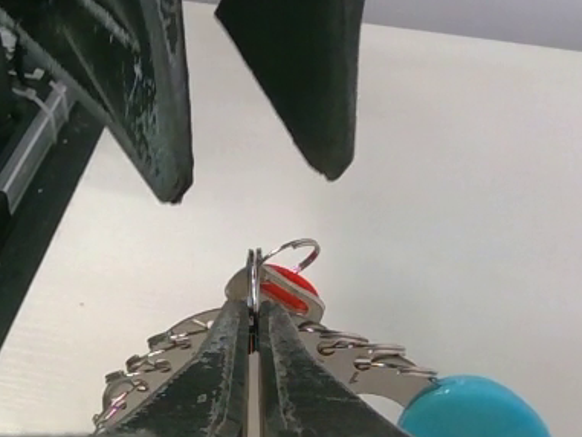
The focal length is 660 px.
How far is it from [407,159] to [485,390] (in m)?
0.331

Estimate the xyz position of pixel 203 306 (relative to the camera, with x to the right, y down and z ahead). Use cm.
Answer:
(-4.8, 4.8, 35.7)

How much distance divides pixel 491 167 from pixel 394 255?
0.415 feet

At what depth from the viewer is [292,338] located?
12.1 centimetres

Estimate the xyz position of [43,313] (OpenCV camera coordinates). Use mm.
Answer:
(-132, 51, 341)

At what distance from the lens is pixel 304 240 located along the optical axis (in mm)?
398

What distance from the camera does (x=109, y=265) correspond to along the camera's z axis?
0.371m

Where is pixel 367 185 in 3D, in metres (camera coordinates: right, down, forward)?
(0.051, -0.022, 0.449)

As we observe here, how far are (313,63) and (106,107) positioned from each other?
0.067 meters

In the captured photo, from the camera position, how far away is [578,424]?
1.087 feet

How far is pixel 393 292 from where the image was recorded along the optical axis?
381mm

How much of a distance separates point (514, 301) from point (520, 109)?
0.214 metres

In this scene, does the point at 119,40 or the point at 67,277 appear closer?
the point at 119,40

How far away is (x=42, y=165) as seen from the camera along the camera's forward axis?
448 millimetres

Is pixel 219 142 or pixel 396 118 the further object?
pixel 396 118

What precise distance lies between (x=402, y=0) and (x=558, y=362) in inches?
17.08

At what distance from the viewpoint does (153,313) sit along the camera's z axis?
13.76 inches

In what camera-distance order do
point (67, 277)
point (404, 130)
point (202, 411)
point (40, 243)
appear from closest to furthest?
point (202, 411), point (67, 277), point (40, 243), point (404, 130)

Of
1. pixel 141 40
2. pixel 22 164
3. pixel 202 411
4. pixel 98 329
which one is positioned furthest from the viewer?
pixel 22 164

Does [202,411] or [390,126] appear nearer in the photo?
[202,411]

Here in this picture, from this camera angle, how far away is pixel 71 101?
495 mm

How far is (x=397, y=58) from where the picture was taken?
57.9cm

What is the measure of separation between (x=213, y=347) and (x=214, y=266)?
0.874 ft
